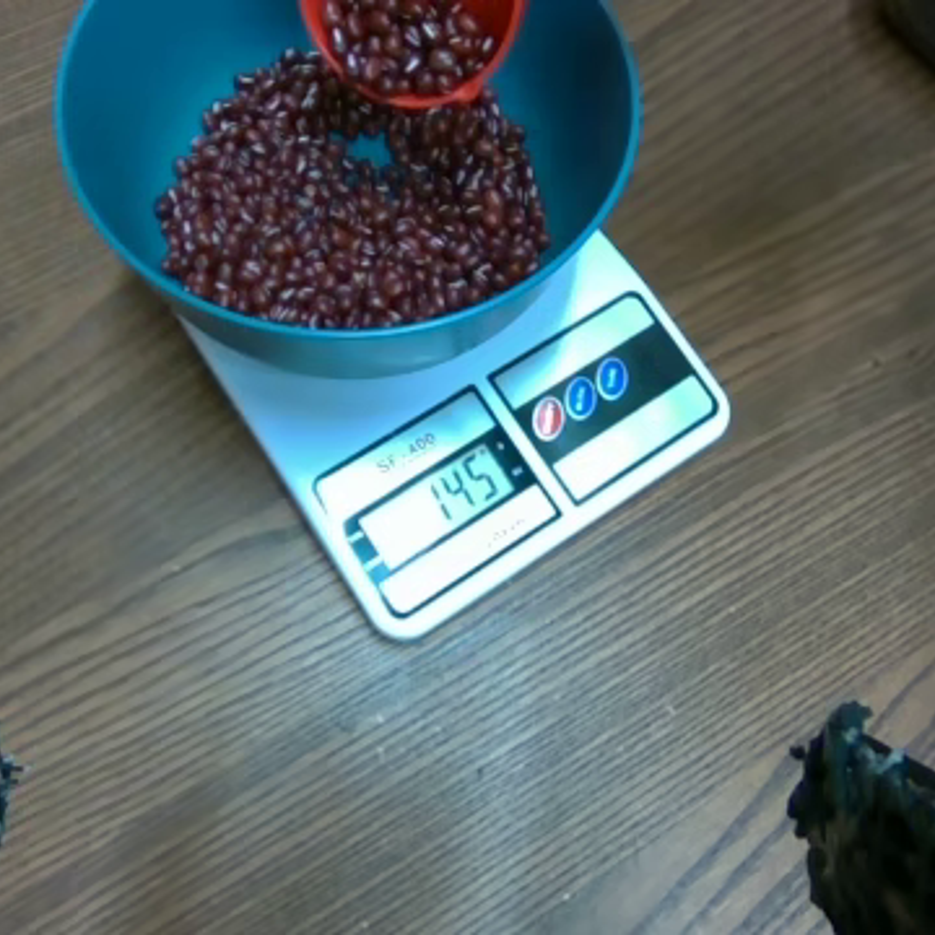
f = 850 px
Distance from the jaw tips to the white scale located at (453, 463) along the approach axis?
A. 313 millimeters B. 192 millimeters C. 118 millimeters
B. 192 millimeters
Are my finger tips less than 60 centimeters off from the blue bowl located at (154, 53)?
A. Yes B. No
A. Yes
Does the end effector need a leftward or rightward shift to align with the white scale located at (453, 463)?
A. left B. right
B. right
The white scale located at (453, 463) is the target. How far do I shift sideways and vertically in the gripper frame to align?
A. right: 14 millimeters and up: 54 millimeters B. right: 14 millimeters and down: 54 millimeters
B. right: 14 millimeters and down: 54 millimeters
